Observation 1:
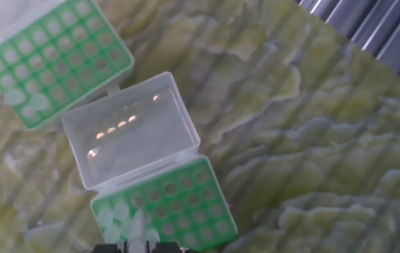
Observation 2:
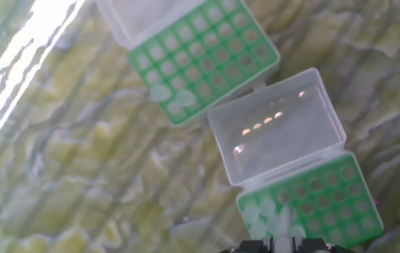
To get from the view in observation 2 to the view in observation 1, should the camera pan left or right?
right

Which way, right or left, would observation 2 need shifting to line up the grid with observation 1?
left

